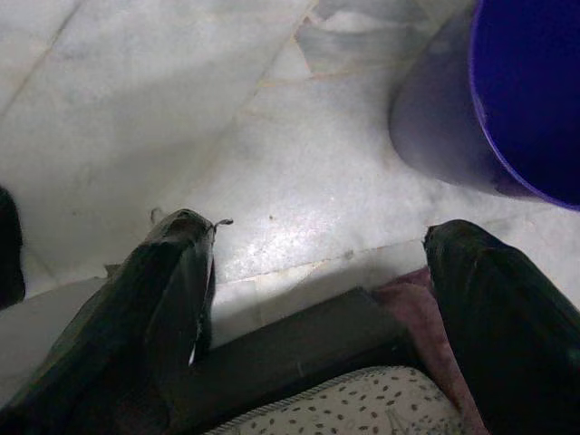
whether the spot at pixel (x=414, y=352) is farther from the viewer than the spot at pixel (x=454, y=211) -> No.
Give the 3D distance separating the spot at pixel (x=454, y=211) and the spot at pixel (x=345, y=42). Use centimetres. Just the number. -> 34.4
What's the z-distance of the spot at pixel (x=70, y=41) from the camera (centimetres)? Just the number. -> 53.4
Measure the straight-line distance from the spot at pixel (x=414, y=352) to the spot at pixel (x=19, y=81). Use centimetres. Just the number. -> 63.5
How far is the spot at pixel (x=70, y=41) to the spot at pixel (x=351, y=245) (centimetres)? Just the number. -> 52.6
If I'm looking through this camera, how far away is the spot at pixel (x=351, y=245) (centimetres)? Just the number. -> 62.5
